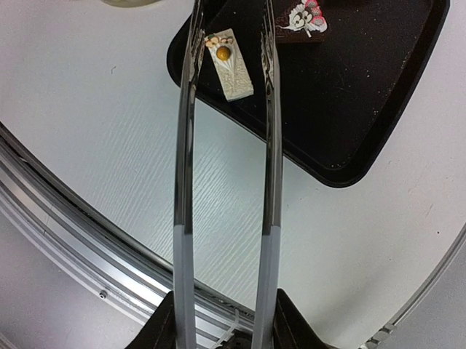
> camera to the black tray near (x=348, y=85) distance pls
Measure in inches.
9.5
> how far up or down should you move the gripper, in its own frame, to line up on the black tray near (x=348, y=85), in inches? Positive means up.
2.7
> Does the end effector need a leftward or rightward shift to align with the black tray near (x=348, y=85)?
right
